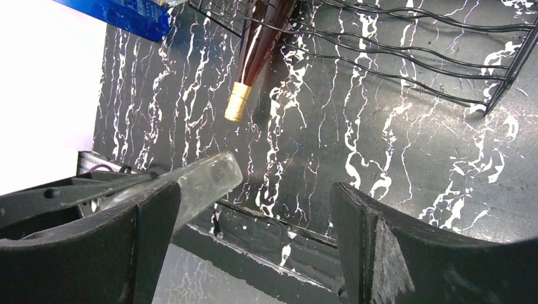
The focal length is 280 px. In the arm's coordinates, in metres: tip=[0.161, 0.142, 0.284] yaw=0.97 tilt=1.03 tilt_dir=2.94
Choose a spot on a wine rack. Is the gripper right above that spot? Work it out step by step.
Wine rack: pixel (505, 76)
Spot straight below the gripper: (369, 173)
Offset right in the image ≈ 0.150 m
Offset up in the image ≈ 0.111 m
Image right, in the arm's axes = (cos(yaw), sin(yaw)) = (cos(0.97), sin(0.97)) = (0.565, 0.825)
Image up, in the arm's axes = (-sin(yaw), cos(yaw)) = (-0.825, 0.565)
Move = offset right × image right + offset up × image up = 0.150 × (0.565, 0.825) + 0.111 × (-0.825, 0.565) = (-0.007, 0.186) m
Goal = tip + move = (0.161, 0.142) + (-0.007, 0.186) = (0.154, 0.328) m
Length of the move = √((-0.007)² + 0.186²) = 0.186 m
Lined up (within 0.02 m)? 0.186 ≥ 0.02, so no
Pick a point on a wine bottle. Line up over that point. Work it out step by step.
Wine bottle: pixel (256, 52)
Spot straight below the gripper: (369, 173)
Offset right in the image ≈ -0.152 m
Offset up in the image ≈ 0.187 m
Image right, in the arm's axes = (cos(yaw), sin(yaw)) = (cos(0.97), sin(0.97)) = (0.565, 0.825)
Image up, in the arm's axes = (-sin(yaw), cos(yaw)) = (-0.825, 0.565)
Move = offset right × image right + offset up × image up = -0.152 × (0.565, 0.825) + 0.187 × (-0.825, 0.565) = (-0.240, -0.020) m
Goal = tip + move = (0.161, 0.142) + (-0.240, -0.020) = (-0.079, 0.122) m
Length of the move = √((-0.240)² + (-0.020)²) = 0.241 m
Lined up already (within 0.02 m)? 0.241 ≥ 0.02, so no
